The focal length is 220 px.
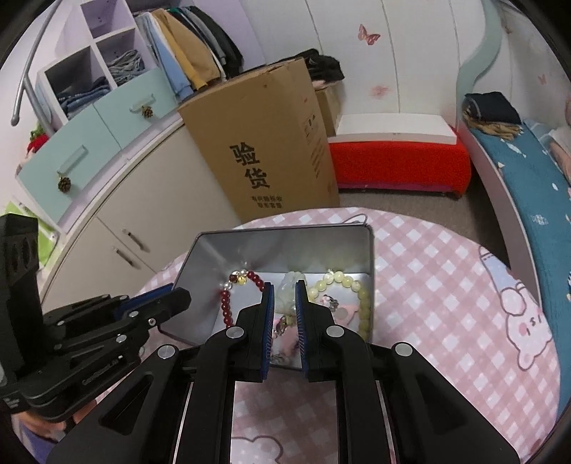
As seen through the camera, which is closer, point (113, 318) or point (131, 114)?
point (113, 318)

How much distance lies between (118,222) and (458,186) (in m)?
1.55

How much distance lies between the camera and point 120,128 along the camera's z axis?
23.43 inches

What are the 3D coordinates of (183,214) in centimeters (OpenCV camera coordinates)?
(-40.1, -9.7, 84.1)

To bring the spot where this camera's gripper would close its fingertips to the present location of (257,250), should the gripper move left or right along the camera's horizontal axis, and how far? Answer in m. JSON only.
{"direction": "left", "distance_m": 0.022}

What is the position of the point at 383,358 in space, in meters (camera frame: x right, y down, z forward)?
(0.037, 0.044, 0.065)

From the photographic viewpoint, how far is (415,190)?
1045 millimetres

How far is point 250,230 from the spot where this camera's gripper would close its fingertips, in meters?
0.06

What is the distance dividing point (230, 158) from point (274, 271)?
2.431ft

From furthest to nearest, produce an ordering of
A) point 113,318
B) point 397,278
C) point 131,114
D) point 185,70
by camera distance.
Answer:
point 185,70 > point 131,114 > point 397,278 > point 113,318

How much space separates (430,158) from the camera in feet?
2.81

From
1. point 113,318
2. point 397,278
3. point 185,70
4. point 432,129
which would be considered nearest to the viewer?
point 113,318

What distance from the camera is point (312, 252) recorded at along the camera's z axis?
17.6 centimetres

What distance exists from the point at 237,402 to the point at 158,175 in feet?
2.60

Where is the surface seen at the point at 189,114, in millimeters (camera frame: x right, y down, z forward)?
(-352, -472, 696)

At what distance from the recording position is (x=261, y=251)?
0.19m

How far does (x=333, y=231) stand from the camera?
15.1cm

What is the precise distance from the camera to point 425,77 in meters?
0.78

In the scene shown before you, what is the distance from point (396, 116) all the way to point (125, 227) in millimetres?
1409

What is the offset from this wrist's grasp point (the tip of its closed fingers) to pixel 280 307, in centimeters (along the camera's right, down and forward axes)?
(-0.2, 2.4, 5.6)

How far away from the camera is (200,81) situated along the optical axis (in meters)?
0.74

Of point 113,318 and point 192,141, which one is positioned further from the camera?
point 192,141

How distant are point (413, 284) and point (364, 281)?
4.5 centimetres

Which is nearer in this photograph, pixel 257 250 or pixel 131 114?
pixel 257 250

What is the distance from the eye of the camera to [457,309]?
13.3cm

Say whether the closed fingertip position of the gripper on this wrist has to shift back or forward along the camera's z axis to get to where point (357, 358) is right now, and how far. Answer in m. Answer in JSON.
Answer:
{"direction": "back", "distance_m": 0.069}

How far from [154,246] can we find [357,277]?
759 millimetres
